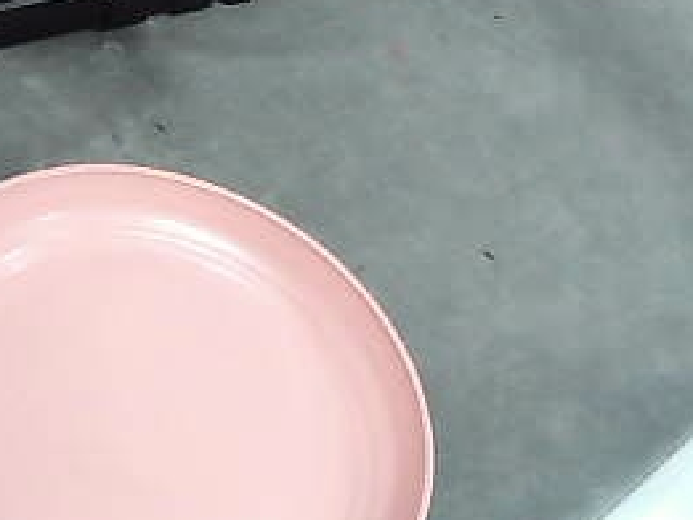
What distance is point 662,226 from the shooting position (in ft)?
2.187

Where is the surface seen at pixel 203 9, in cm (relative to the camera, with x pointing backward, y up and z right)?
(-61.7, 12.3, -7.0)

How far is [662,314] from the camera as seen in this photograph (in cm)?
62.1

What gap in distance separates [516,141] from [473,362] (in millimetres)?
160

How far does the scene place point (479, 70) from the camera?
0.684 meters

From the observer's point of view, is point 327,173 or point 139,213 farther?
point 327,173

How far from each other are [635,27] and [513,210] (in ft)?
0.735

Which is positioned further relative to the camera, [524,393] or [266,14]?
[266,14]

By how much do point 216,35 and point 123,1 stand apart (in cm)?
5.3

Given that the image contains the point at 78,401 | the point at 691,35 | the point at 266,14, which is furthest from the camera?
the point at 691,35

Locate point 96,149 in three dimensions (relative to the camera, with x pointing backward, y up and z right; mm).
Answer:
(-531, 47, -107)

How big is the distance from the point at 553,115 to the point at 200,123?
8.66 inches

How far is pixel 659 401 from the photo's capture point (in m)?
0.578

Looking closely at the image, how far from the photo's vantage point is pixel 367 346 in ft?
1.617

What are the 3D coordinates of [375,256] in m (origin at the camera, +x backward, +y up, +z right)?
(-0.562, 0.002, 0.014)

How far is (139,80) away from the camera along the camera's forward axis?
0.568m

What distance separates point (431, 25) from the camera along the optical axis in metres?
0.691

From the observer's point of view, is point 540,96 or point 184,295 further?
point 540,96

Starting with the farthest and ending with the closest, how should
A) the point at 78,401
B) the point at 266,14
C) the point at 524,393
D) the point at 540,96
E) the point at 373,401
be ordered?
the point at 540,96, the point at 266,14, the point at 524,393, the point at 373,401, the point at 78,401

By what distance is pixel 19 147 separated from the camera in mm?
515

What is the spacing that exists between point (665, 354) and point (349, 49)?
0.746 ft

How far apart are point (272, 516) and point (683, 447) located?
0.744 ft

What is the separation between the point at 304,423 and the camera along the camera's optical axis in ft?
1.552
